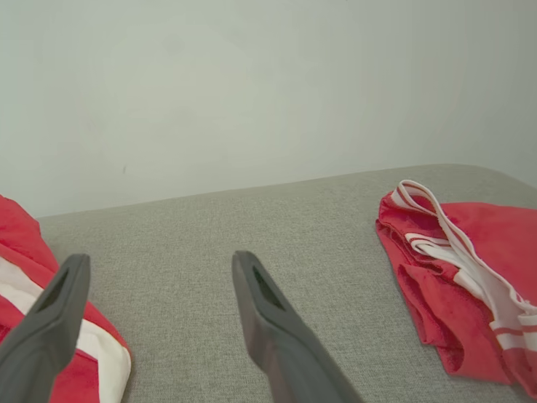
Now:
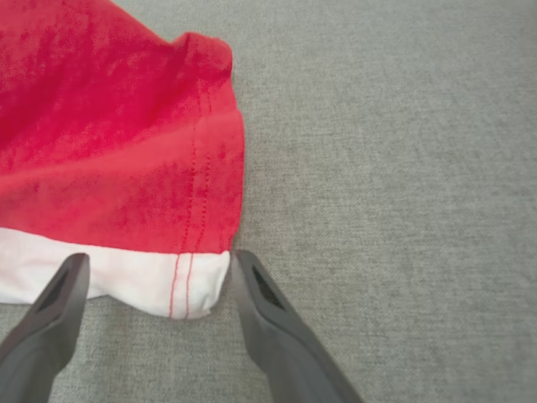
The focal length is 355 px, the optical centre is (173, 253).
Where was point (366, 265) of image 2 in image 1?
[247, 396]
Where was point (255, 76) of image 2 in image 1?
[193, 273]
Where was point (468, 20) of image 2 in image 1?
[324, 238]
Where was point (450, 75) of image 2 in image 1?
[307, 275]
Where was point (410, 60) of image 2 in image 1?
[285, 265]
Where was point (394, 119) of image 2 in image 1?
hidden
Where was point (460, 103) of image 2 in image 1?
[310, 293]
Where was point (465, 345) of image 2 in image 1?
out of view
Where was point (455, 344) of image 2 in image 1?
out of view
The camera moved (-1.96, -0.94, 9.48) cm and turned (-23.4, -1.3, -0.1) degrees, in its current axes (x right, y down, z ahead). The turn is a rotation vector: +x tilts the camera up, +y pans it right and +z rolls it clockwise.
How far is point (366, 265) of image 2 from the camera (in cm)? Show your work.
Match in image 1: (247, 396)
Lens distortion: small
With the camera's turn undone = (247, 396) rotated by (23.4, 1.3, 0.1) degrees = (250, 244)
Parallax in x = 250 - 366 = -116 px
Pixels from centre = 250 - 173 = 77 px
Depth = (focal length * move right - pixels from centre * move ahead) / parallax = (355 * (-1.96) - 77 * 9.48) / (-116) = (-695.8 - 729.96) / (-116) = -1425.76 / (-116) = 12.3 cm
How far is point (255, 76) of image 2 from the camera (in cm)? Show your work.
Match in image 1: (193, 273)
Lens distortion: small
With the camera's turn undone = (193, 273) rotated by (23.4, 1.3, 0.1) degrees = (203, 123)
Parallax in x = 203 - 255 = -52 px
Pixels from centre = 203 - 173 = 30 px
Depth = (focal length * move right - pixels from centre * move ahead) / parallax = (355 * (-1.96) - 30 * 9.48) / (-52) = (-695.8 - 284.4) / (-52) = -980.2 / (-52) = 18.9 cm
